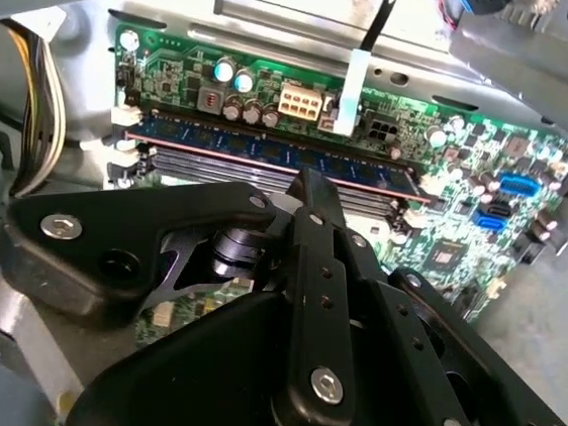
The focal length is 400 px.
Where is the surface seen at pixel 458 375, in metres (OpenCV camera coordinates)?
(0.042, 0.039, 0.096)

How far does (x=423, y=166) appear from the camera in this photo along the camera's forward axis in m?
0.209

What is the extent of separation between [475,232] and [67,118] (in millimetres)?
233

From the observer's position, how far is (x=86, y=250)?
6.8 cm

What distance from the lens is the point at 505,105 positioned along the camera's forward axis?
19.9 cm

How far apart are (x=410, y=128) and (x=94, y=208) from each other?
0.528ft

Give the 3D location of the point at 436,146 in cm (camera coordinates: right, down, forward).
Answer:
(7.8, -3.4, 20.2)

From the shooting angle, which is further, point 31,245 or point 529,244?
point 529,244

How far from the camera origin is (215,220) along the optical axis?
9.7cm

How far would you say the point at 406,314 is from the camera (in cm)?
9.1

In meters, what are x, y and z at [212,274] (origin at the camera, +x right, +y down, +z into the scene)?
(-0.019, 0.016, 0.106)

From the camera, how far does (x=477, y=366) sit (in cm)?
9.2

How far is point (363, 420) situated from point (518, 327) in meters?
0.217

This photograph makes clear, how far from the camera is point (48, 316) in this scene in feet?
0.215

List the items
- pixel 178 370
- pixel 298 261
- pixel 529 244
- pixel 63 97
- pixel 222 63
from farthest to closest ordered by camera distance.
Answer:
pixel 529 244, pixel 63 97, pixel 222 63, pixel 298 261, pixel 178 370

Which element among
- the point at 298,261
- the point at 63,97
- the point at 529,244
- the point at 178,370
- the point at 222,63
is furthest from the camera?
the point at 529,244

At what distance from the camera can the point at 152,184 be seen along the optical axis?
8.45 inches

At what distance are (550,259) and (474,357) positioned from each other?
6.60 inches

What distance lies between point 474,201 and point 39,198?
21.1cm

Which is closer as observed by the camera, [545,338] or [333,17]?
[333,17]

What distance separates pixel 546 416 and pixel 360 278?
4.9cm

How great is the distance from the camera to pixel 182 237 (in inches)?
3.56

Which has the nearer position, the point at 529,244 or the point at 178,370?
the point at 178,370
